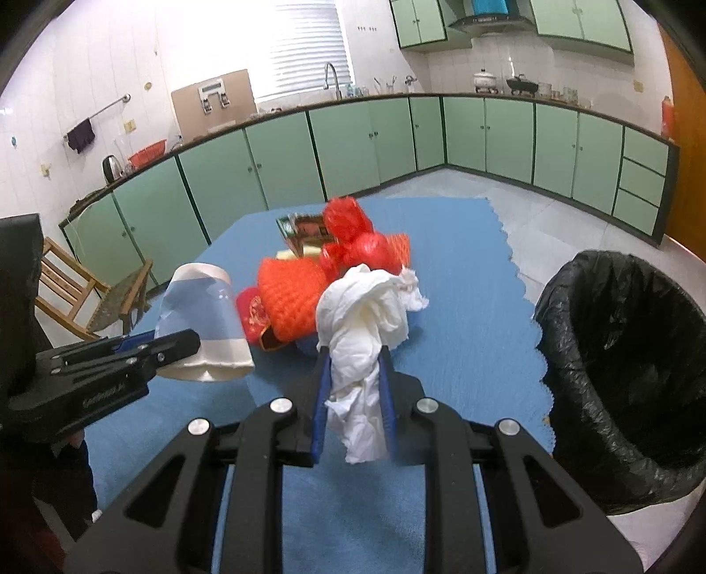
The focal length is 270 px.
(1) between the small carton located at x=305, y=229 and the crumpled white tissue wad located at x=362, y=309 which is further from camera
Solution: the small carton
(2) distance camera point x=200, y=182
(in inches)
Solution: Approximately 50.2 in.
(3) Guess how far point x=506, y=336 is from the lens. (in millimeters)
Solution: The camera is 222 mm from point x=506, y=336.
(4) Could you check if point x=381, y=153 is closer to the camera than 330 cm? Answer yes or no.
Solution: Yes
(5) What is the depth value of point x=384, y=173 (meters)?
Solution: Its depth is about 1.941 m.
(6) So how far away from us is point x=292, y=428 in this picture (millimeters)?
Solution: It's 71 mm away.
